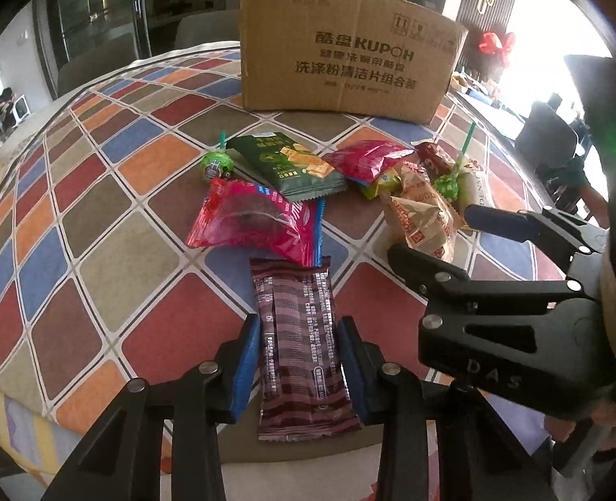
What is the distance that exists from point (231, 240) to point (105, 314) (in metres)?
0.096

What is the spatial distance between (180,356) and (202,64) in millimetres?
502

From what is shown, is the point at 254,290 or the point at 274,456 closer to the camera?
the point at 274,456

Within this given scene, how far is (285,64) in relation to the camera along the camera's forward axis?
18.5 cm

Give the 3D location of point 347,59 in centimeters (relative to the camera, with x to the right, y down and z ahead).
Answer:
(3.9, -18.2, 18.4)

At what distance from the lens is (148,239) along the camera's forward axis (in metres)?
0.142

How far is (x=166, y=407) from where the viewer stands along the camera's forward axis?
5.8 centimetres

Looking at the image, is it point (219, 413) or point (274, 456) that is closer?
point (219, 413)

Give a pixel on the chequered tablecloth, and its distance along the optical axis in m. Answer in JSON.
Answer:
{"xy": [100, 235], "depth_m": 0.139}

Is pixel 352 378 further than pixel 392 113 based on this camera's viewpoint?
No

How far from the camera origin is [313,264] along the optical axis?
0.131 m

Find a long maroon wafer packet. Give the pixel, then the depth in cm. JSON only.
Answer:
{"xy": [302, 348], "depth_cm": 10.9}

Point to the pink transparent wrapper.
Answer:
[254, 222]

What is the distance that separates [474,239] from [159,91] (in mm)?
445

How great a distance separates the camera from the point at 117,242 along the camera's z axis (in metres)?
0.138

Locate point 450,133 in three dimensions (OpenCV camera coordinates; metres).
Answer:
(0.196, -0.161, 0.273)

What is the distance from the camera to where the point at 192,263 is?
0.451ft

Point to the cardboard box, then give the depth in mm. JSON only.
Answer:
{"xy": [343, 52], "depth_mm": 178}

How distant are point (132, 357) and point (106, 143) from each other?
252 millimetres

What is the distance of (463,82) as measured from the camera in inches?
60.27

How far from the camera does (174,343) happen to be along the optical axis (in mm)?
112
